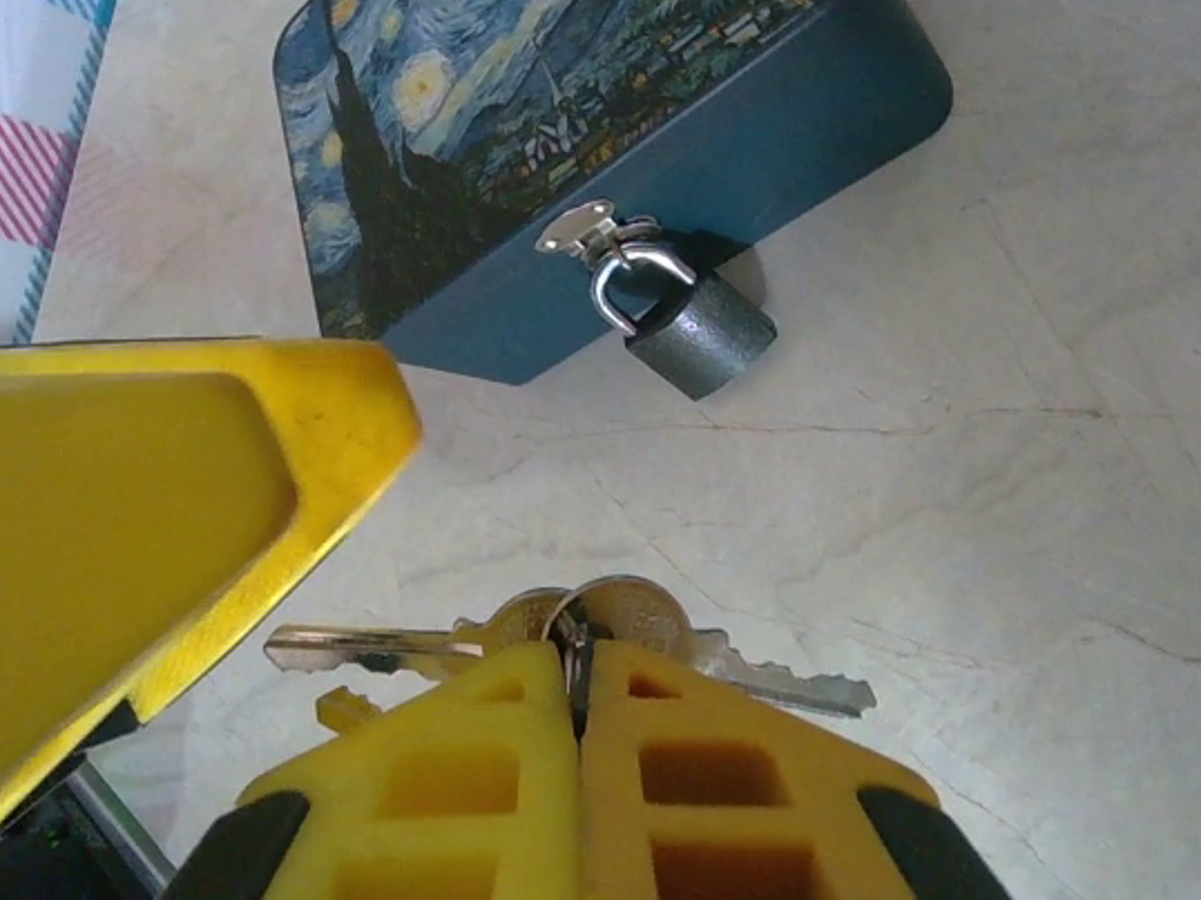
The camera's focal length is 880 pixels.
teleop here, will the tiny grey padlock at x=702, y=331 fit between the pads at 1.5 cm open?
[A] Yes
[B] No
B
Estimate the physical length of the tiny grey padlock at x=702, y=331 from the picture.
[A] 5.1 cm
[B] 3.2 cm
A
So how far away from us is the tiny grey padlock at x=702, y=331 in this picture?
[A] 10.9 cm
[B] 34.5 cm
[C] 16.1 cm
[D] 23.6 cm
D
